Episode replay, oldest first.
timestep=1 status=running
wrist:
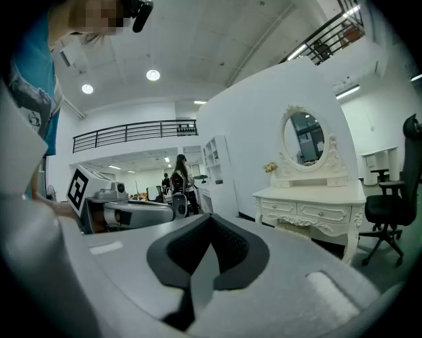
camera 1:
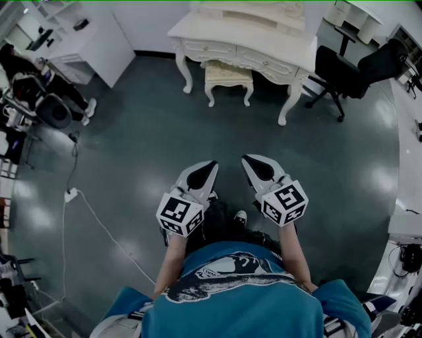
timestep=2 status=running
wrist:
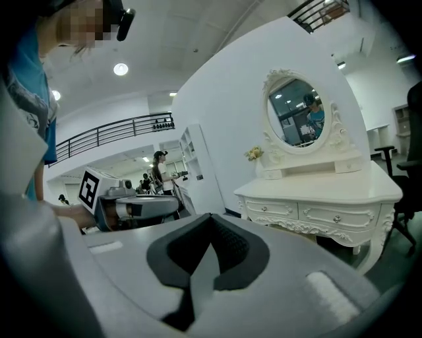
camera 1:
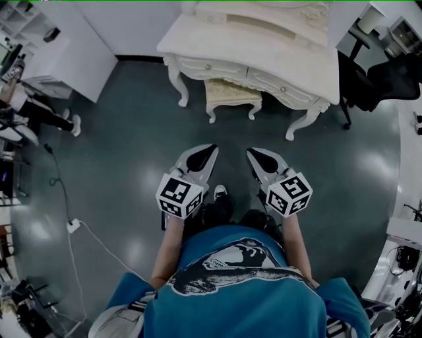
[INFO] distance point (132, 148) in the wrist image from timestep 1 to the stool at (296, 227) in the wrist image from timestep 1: 4.73 m
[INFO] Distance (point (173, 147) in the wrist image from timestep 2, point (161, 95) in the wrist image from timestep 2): 2.58 m
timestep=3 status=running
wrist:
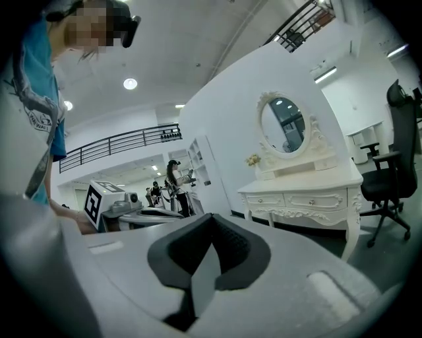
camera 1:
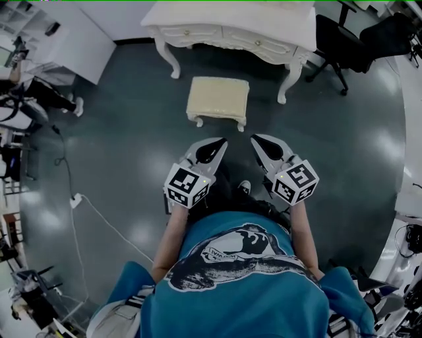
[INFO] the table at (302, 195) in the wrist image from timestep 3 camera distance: 0.46 m
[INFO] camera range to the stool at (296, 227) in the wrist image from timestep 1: 0.65 m
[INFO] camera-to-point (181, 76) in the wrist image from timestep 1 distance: 3.38 m
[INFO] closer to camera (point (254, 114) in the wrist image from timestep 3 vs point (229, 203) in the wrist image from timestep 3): Point (254, 114) in the wrist image from timestep 3
